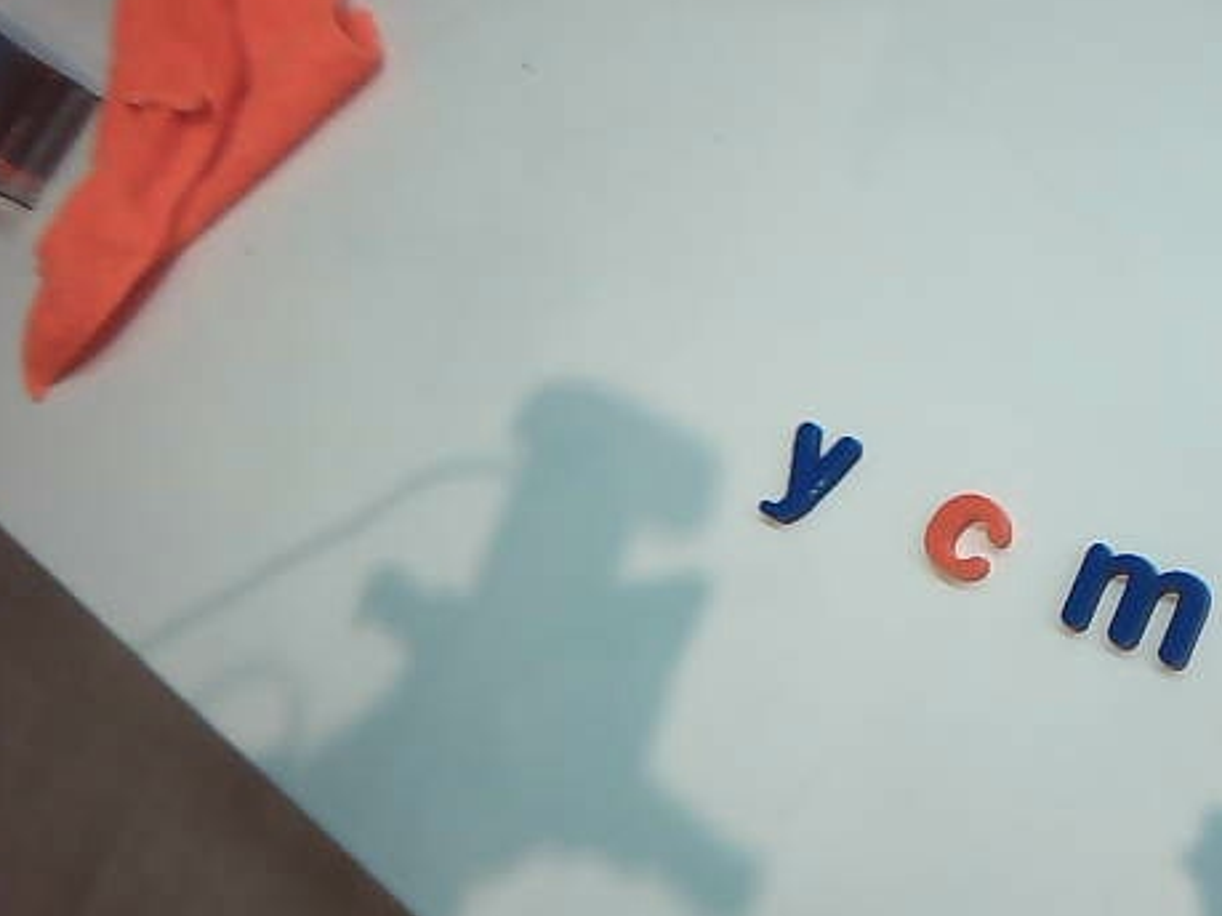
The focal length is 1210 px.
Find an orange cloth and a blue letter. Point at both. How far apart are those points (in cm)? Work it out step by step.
Orange cloth: pixel (240, 46), depth: about 59.7 cm
Blue letter: pixel (1106, 565), depth: about 31.3 cm
Difference across the image: about 42.7 cm
Depth difference = 59.7 - 31.3 = 28.4 cm
Total distance = sqrt(difference across the image^2 + depth difference^2) = sqrt(42.7^2 + 28.4^2) = 51.3 cm
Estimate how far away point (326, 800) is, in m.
0.43
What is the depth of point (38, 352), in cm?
59.7
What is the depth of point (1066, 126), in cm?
36.4
